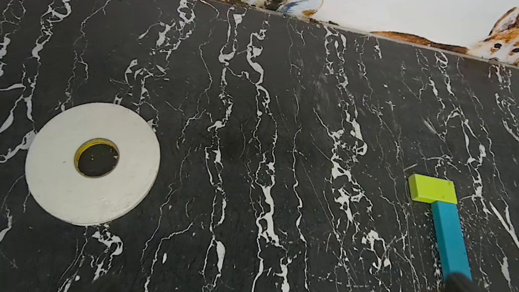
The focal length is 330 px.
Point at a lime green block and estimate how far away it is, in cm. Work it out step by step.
Pixel: (429, 188)
Edge pixels: (409, 186), (456, 194)
Apparent size = √((456 - 409)² + (194 - 186)²) = 48 px
Real size ≈ 6.5 cm
Distance = focal length × real size / apparent size = 330 × 6.5 / 48 = 44.7 cm
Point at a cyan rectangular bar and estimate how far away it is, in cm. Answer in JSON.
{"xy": [452, 250], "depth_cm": 39.3}
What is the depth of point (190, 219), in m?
0.345
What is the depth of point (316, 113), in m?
0.457
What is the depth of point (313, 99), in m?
0.468
